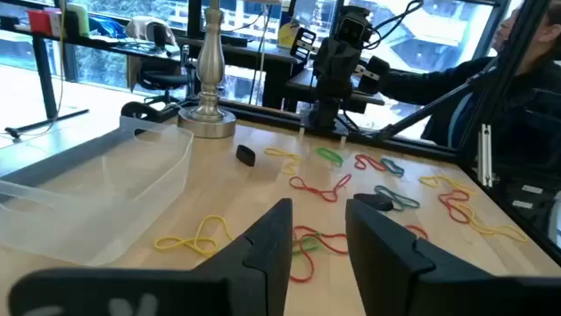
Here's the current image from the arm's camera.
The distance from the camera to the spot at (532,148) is 67.8 cm.
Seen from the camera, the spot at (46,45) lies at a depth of 215.8 cm.
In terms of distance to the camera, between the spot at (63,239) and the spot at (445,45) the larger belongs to the spot at (445,45).
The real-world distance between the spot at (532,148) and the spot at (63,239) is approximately 91.0 cm.
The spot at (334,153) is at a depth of 64.0 cm.
